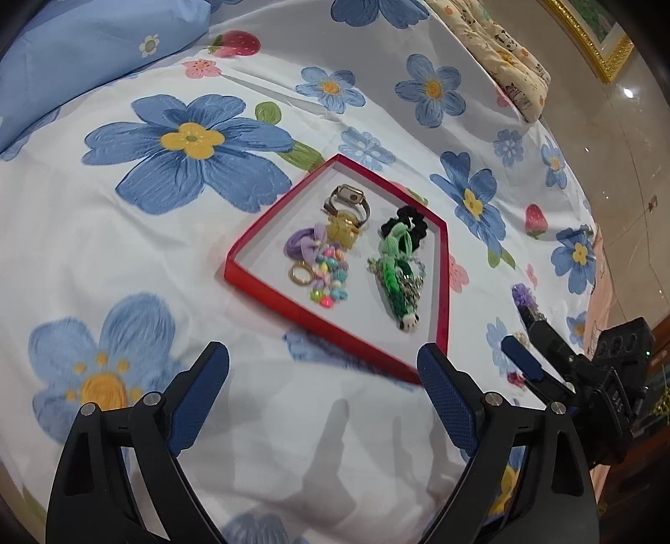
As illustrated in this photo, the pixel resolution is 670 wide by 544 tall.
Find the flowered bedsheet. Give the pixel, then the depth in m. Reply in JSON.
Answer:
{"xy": [105, 234], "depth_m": 0.152}

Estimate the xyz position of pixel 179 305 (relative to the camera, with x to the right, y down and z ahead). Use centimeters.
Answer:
(-8.3, 1.7, 13.2)

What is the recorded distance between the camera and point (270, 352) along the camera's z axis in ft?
0.504

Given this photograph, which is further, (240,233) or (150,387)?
(240,233)

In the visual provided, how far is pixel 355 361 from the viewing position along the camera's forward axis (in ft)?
0.676

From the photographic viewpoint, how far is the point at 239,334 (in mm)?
148

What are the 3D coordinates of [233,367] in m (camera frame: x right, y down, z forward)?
(-0.047, 0.049, 0.125)

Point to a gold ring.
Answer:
(300,274)

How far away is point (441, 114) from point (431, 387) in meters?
0.589

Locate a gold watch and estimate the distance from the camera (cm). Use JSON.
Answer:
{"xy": [350, 200], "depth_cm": 34.2}

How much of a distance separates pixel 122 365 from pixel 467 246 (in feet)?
1.669

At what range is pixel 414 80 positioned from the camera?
1.330 feet

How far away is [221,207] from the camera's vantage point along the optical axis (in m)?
0.228

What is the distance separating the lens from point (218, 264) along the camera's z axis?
0.201 meters

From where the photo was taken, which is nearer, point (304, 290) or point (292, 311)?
point (292, 311)

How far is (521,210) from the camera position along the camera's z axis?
0.579 metres

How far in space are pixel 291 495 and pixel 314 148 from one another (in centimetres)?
42.2

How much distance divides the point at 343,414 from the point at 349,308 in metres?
0.116

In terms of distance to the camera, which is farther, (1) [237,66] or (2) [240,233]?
(1) [237,66]

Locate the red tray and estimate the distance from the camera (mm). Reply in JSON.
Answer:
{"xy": [441, 293], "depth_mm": 289}

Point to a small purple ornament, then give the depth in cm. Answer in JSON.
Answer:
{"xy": [524, 295], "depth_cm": 43.4}

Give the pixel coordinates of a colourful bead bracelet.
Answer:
[331, 278]

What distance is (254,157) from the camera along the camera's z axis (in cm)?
29.2
